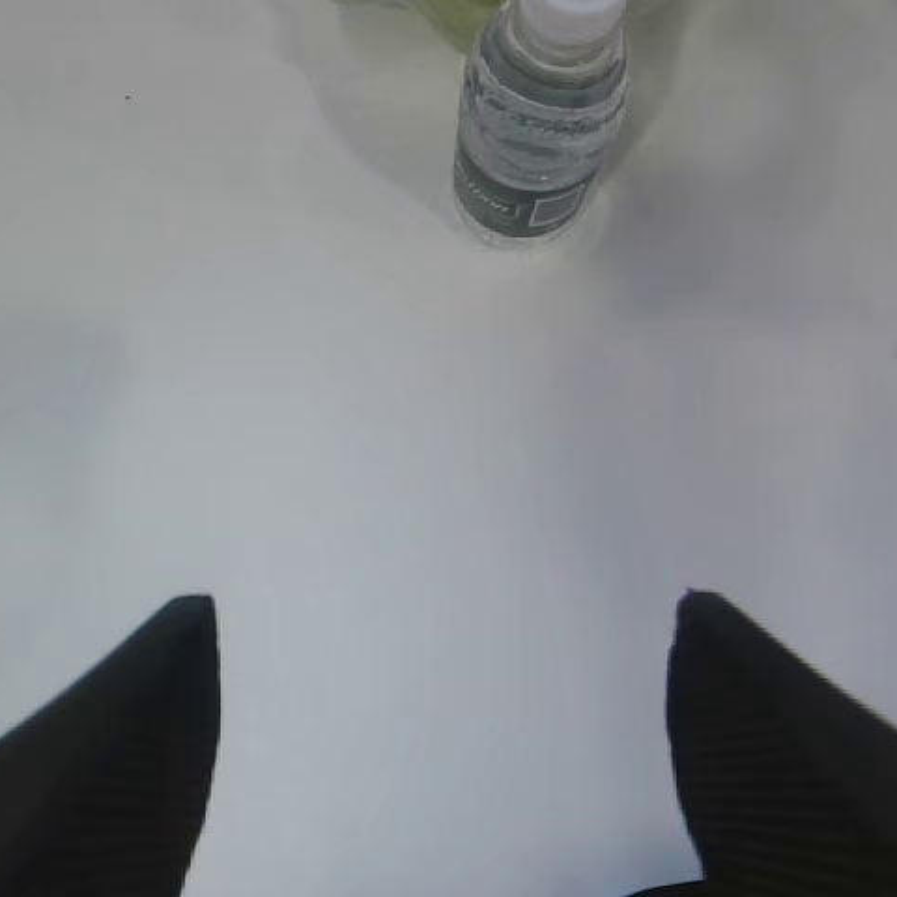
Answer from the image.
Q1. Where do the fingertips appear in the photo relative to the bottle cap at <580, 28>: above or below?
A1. below

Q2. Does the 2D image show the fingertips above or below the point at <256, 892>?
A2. above

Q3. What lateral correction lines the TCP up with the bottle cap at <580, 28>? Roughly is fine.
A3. right by 4 cm

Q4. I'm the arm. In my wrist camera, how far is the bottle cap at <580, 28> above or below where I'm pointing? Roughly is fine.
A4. up by 8 cm

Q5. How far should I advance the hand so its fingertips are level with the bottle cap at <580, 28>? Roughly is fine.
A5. 19 cm

